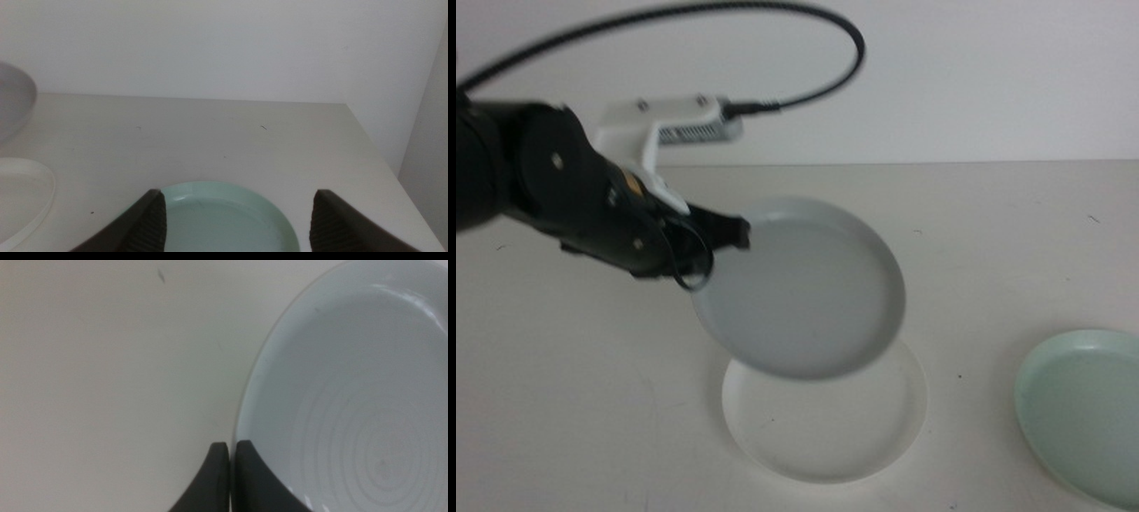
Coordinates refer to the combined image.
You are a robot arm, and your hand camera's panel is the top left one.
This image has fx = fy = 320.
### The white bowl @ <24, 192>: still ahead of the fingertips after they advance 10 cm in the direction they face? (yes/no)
yes

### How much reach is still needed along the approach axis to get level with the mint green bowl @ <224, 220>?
18.4 cm

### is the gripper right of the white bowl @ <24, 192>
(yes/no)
yes

